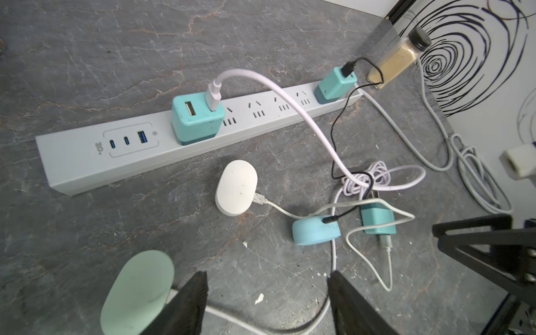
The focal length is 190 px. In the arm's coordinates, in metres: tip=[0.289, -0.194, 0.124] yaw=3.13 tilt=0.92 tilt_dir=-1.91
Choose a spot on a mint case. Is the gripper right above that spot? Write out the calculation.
Mint case: pixel (136, 292)
Going straight down, the gripper lands at: (222, 263)
Offset right in the image ~ -0.070 m
Offset up in the image ~ -0.017 m
Image right, in the arm's axes = (cos(yaw), sin(yaw)) = (cos(3.13), sin(3.13)) = (-1.000, 0.012)
Image up, in the arm's axes = (-sin(yaw), cos(yaw)) = (-0.012, -1.000)
Move = offset right * image right + offset up * image up = -0.070 * (-1.000, 0.012) + (-0.017) * (-0.012, -1.000) = (0.070, 0.016) m
New position = tip + move = (0.289, -0.194) + (0.070, 0.016) = (0.359, -0.178) m
Distance to move = sqrt(0.070**2 + 0.016**2) = 0.072 m
Lined up (within 0.02 m)? 0.072 >= 0.02, so no
